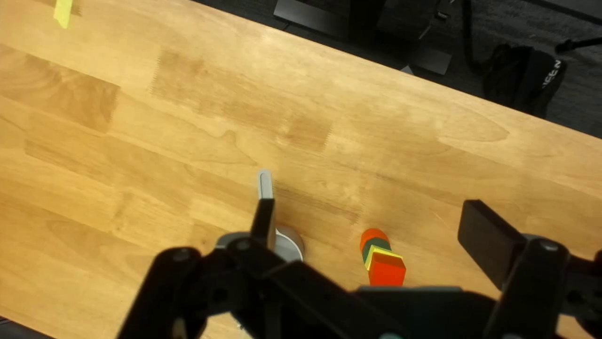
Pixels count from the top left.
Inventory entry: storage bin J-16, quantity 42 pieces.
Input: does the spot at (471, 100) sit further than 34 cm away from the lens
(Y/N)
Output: Y
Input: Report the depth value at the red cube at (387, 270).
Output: 36.5 cm
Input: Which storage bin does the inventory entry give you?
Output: J-16
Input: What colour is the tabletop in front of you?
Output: Light wood brown
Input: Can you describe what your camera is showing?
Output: A black gripper is over a light wooden table with a small row of colourful blocks and a round metallic object on it, and a dark floor with a black bag or cloth-like item lies beyond the edge.
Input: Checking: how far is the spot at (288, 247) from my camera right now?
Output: 49.0 cm
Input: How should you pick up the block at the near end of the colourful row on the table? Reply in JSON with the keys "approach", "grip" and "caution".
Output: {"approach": "come down from above with the jaws open", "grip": "close gently on two opposite sides", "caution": "avoid knocking the pieces next to it"}
